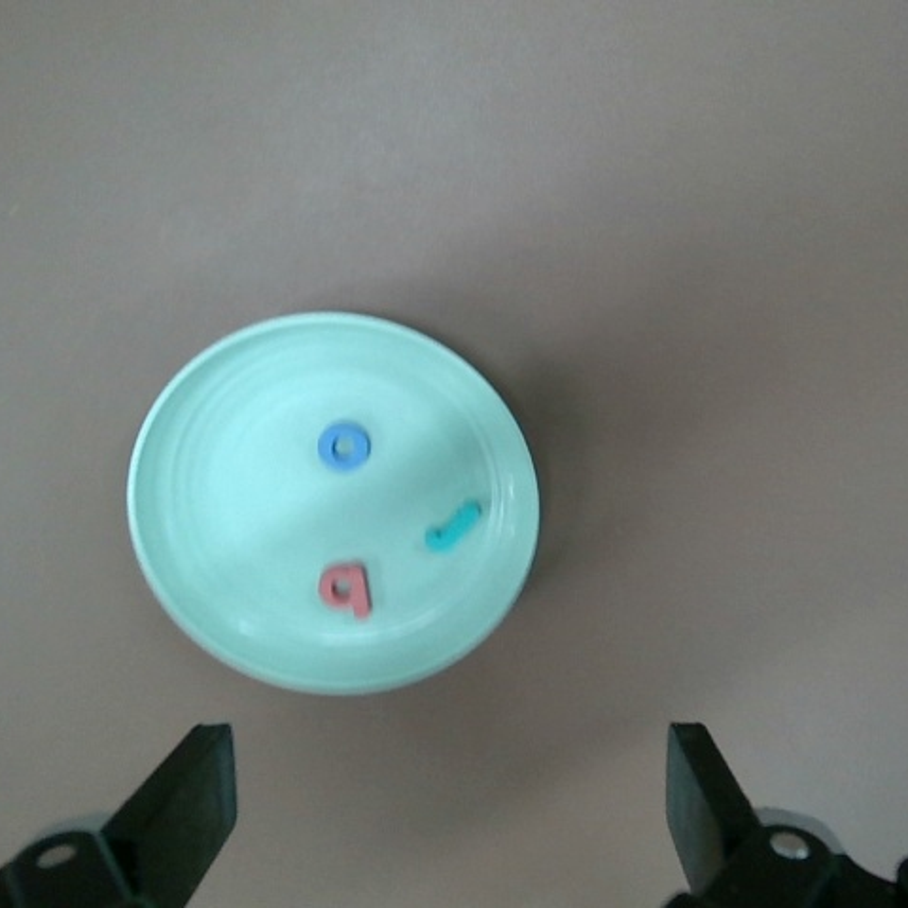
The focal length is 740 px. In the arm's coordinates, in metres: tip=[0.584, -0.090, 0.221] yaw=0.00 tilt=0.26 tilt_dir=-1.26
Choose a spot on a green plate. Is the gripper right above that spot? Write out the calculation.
Green plate: at (324, 449)
Where the gripper would land: (443, 441)
Gap right in the image ≈ -0.060 m
Gap up in the image ≈ -0.001 m
Image right, in the arm's axes = (cos(yaw), sin(yaw)) = (cos(0.00), sin(0.00)) = (1.000, 0.000)
Image up, in the arm's axes = (-sin(yaw), cos(yaw)) = (0.000, 1.000)
Move = gap right × image right + gap up × image up = -0.060 × (1.000, 0.000) + (-0.001) × (0.000, 1.000) = (-0.060, -0.001) m
New position = tip + move = (0.584, -0.090) + (-0.060, -0.001) = (0.524, -0.091) m
Distance to move = √((-0.060)² + (-0.001)²) = 0.060 m
Lined up (within 0.02 m)? 0.060 ≥ 0.02, so no
